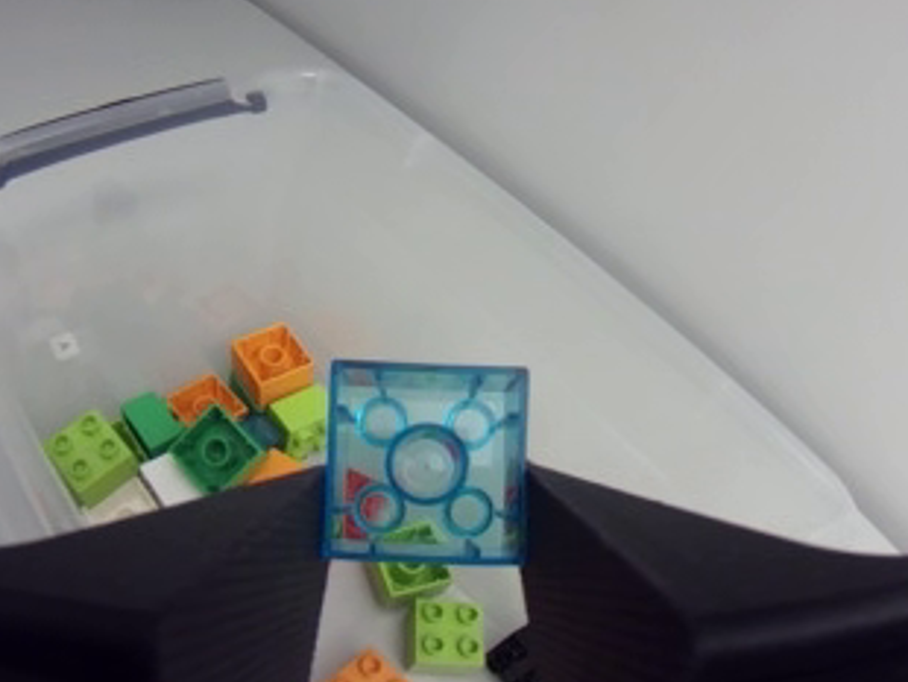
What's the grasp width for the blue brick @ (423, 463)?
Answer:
3.0 cm
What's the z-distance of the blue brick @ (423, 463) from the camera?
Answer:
9.9 cm
